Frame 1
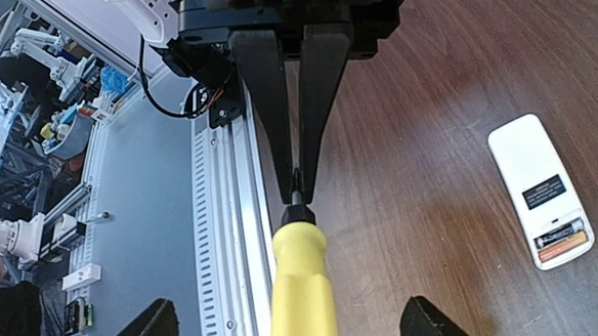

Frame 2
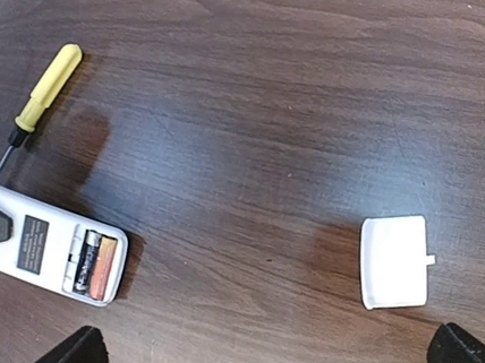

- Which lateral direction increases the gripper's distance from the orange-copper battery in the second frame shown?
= right
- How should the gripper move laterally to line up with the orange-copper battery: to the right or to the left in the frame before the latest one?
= right
